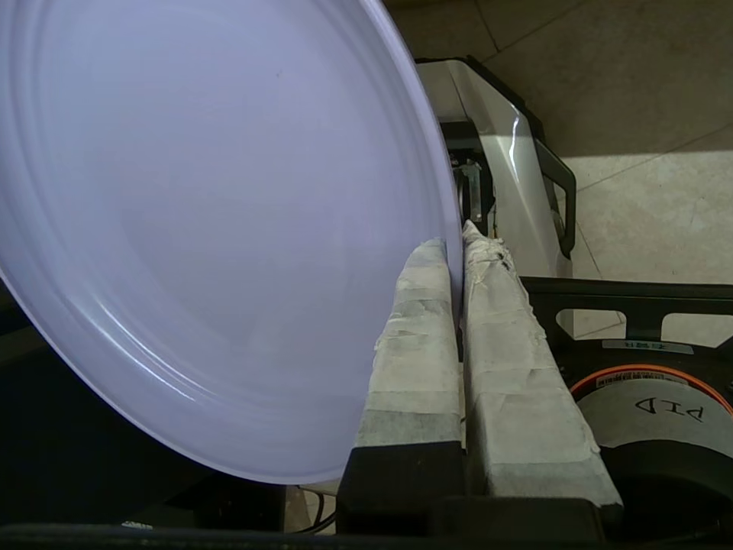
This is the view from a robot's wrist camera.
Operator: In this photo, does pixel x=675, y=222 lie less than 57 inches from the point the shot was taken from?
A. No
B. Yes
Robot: B
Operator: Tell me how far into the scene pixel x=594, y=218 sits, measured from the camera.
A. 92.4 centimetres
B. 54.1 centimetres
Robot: A
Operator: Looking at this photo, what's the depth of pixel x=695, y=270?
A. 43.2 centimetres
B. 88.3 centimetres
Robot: B
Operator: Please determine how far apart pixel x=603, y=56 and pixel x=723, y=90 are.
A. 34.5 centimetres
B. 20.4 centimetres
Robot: B
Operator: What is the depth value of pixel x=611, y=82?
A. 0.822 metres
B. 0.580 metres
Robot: A
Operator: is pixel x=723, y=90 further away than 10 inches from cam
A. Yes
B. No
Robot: A
